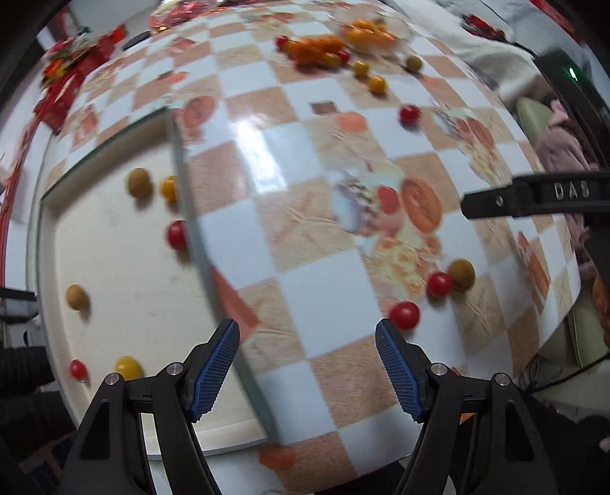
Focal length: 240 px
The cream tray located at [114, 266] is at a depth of 15.6 cm.
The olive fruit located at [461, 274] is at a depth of 15.4 cm.
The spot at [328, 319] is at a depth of 16.5 cm.
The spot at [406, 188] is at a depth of 18.7 cm.
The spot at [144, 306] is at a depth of 15.3 cm.
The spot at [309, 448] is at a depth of 14.2 cm.
